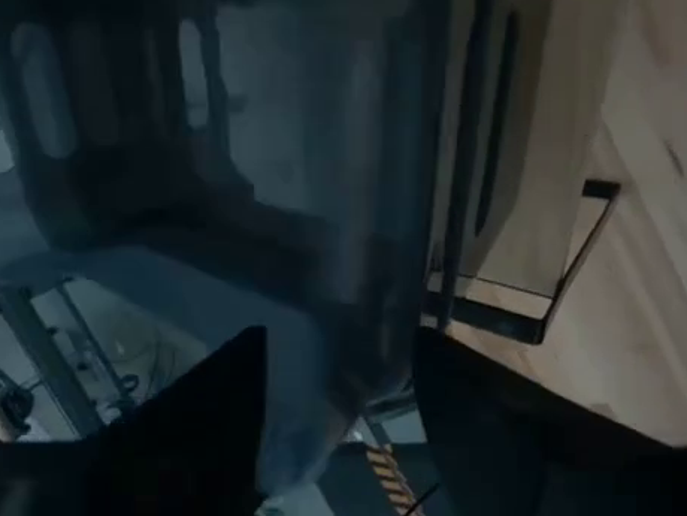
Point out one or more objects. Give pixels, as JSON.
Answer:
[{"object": "top grey basket", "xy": [345, 217]}]

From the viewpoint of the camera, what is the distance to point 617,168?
299mm

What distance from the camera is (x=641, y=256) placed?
312 mm

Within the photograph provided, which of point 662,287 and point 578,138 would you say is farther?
point 662,287

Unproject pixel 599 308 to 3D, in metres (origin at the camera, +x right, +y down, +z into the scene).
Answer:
(0.171, 0.034, 0.338)

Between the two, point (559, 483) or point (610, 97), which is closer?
point (559, 483)

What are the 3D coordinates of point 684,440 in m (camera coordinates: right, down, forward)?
(0.232, 0.125, 0.344)

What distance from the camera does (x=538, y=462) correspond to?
0.206ft

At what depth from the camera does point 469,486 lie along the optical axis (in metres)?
0.081

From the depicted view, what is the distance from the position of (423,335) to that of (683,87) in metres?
0.255

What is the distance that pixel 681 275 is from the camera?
304 millimetres

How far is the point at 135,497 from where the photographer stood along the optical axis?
0.037 meters

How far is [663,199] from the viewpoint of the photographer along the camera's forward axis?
0.960 feet

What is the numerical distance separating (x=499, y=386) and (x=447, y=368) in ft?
0.043

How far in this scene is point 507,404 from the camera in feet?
0.232

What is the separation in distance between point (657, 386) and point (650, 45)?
21.7cm
